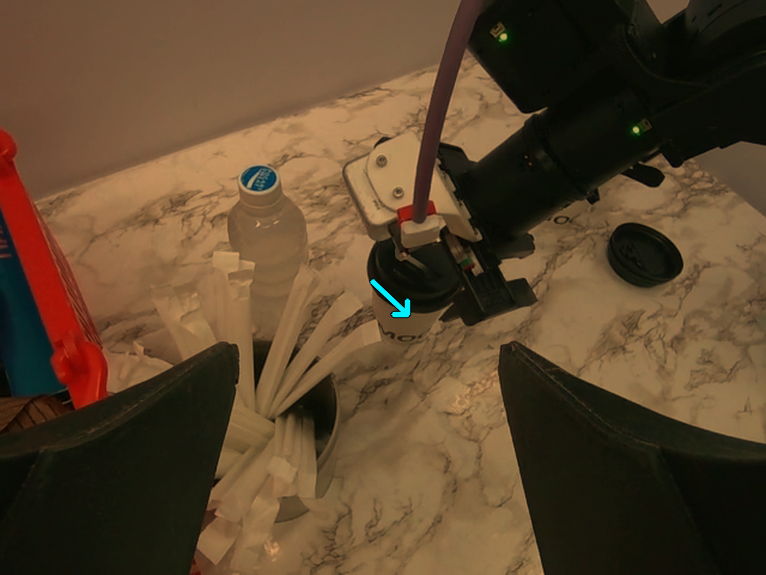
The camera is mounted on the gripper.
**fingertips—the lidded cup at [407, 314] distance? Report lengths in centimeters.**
27.5cm

